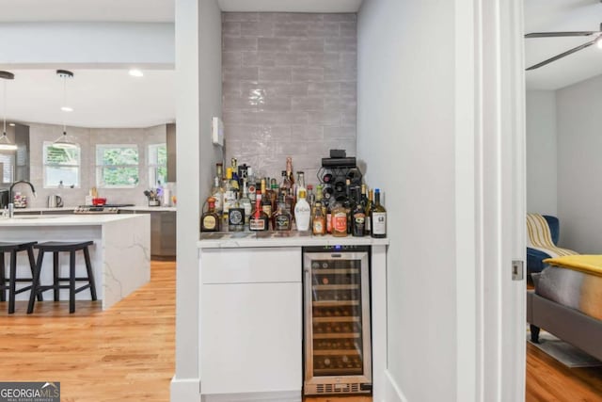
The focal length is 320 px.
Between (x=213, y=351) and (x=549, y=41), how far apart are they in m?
3.87

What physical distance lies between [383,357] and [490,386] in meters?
0.83

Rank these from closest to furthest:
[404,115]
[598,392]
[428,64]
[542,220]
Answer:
[428,64], [404,115], [598,392], [542,220]

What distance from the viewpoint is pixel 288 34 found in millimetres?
2303

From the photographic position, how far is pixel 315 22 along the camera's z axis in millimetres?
2311

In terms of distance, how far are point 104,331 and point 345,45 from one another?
299cm

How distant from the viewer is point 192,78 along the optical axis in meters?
1.73

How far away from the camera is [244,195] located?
6.97ft

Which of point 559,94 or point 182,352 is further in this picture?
point 559,94

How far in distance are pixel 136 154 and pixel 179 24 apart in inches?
208

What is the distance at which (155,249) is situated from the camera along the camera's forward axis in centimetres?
550

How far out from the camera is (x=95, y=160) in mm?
6340

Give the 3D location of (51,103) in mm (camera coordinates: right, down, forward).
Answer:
(-3757, -1472, 4746)

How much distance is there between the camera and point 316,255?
1763 mm

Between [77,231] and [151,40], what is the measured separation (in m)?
2.13

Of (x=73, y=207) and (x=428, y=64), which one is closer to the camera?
(x=428, y=64)

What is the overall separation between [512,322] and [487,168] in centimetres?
48

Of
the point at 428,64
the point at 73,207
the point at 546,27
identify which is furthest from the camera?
the point at 73,207

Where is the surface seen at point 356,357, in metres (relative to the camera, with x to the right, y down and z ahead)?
(0.32, 0.90, 1.82)

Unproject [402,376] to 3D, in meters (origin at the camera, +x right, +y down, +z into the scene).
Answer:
(0.49, 0.86, 1.54)

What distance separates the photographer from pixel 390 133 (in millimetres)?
1658

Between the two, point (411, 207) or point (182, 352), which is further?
point (182, 352)

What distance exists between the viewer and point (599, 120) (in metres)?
3.97
